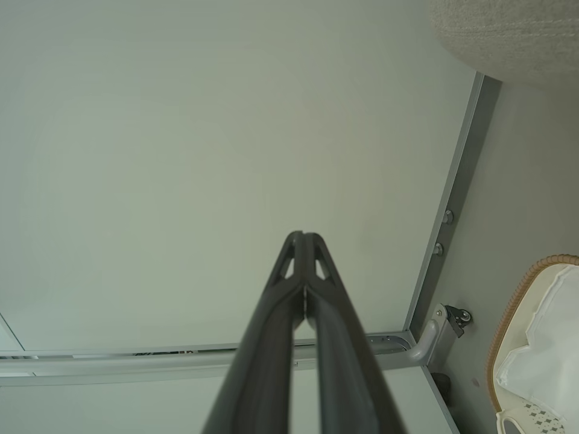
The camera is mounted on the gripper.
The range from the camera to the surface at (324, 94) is 57.1 cm.
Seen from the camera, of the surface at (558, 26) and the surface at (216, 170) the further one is the surface at (216, 170).
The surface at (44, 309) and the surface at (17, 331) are 13.0 cm apart.
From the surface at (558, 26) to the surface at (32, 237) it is 90.4 cm.
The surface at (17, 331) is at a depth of 78.8 cm.
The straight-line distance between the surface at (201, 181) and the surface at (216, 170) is 4.3 cm.
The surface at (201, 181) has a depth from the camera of 63.9 cm.
